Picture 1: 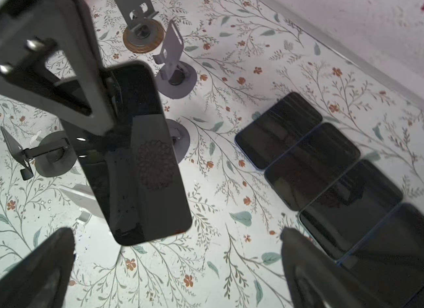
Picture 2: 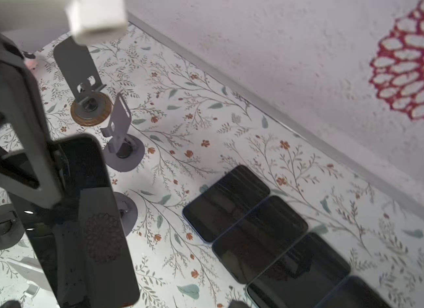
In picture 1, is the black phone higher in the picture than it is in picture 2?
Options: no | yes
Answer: yes
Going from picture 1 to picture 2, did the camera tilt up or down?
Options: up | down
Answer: up
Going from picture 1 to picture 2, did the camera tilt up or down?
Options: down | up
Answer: up
